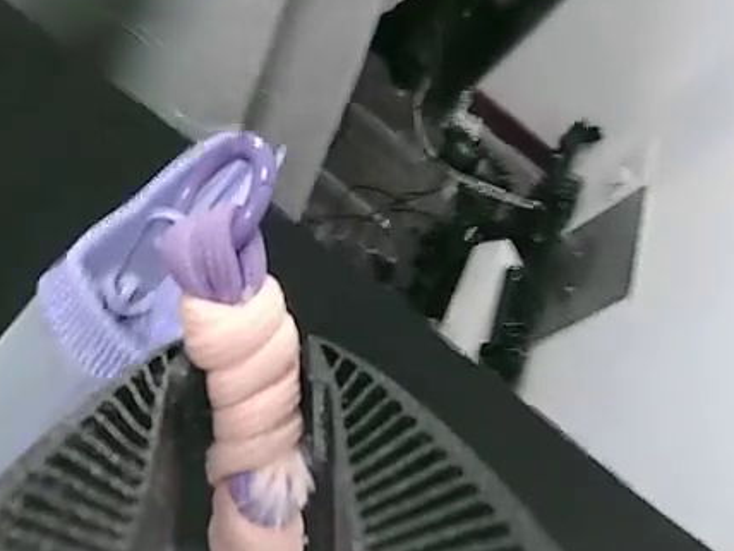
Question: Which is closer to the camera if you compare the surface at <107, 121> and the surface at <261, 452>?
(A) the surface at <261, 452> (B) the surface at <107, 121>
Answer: A

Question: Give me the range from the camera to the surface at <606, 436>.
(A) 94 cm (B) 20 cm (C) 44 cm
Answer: A

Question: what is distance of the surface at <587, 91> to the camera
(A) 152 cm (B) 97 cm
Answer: A

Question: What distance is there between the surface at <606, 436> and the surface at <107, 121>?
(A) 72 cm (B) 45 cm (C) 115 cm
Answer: A

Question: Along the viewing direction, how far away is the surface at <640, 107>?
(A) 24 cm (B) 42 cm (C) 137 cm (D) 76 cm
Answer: C

